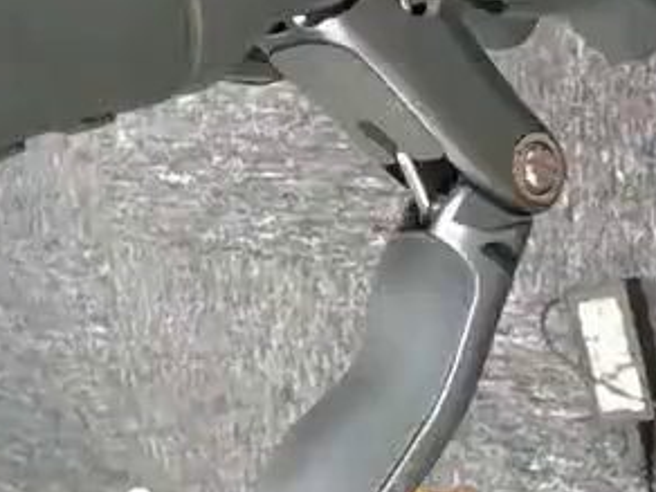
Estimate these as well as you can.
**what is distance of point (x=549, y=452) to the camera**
0.782 metres

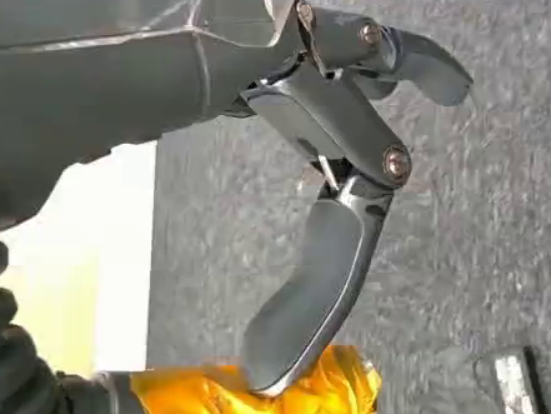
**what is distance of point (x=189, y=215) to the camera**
1.315 metres

